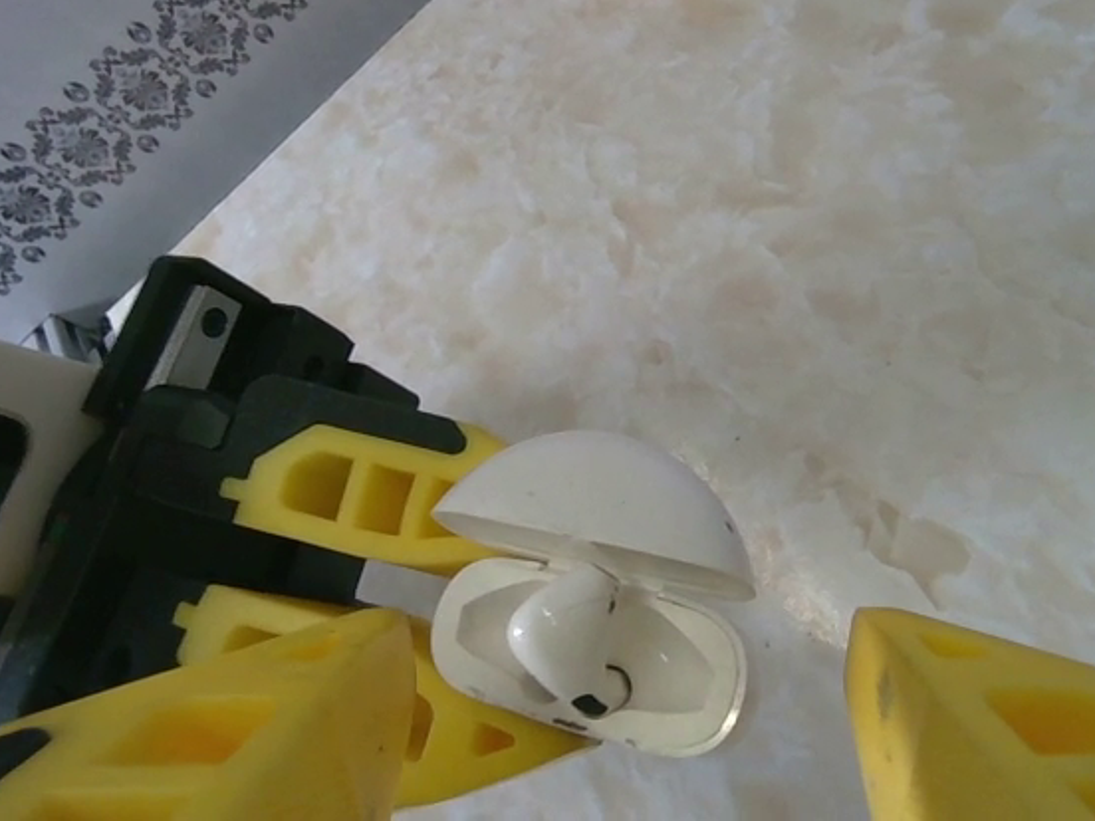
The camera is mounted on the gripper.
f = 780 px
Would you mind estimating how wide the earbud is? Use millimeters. 15 millimetres
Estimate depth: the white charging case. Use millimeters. 101 millimetres
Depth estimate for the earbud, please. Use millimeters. 108 millimetres
